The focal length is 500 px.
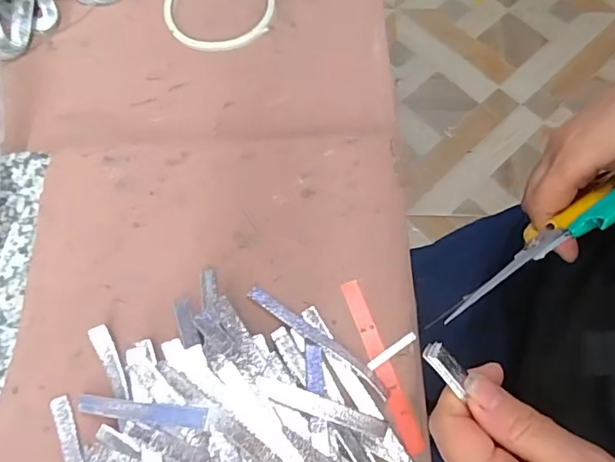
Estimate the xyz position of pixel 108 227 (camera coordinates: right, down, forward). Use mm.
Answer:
(-124, -2, 321)

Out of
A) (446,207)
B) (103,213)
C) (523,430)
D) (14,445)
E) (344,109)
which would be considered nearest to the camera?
(523,430)

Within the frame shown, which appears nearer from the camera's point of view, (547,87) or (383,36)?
(383,36)

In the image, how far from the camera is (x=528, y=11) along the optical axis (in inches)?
51.39

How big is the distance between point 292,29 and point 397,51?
3.094 ft

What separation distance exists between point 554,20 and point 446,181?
23.35 inches

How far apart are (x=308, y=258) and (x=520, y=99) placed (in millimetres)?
1103

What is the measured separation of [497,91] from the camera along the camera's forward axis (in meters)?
1.214

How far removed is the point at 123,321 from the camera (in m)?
0.299

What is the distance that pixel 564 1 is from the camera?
131.0 centimetres

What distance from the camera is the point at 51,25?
41.7 cm

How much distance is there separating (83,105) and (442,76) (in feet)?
3.385

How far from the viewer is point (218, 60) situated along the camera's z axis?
40.1 centimetres

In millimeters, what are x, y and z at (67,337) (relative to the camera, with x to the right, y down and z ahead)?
(-137, 61, 297)

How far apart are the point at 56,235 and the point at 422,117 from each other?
1.014 metres

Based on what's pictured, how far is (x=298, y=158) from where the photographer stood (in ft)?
1.091

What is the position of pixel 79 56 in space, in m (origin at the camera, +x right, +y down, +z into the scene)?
(-0.180, -0.138, 0.407)

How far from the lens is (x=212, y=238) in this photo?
316mm

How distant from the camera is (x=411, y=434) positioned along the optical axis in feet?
0.870

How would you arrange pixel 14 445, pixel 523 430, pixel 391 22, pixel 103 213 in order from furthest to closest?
pixel 391 22 > pixel 103 213 > pixel 14 445 > pixel 523 430

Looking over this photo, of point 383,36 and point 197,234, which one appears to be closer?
point 197,234

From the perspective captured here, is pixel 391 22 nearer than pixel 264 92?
No

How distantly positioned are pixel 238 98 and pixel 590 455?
320 millimetres
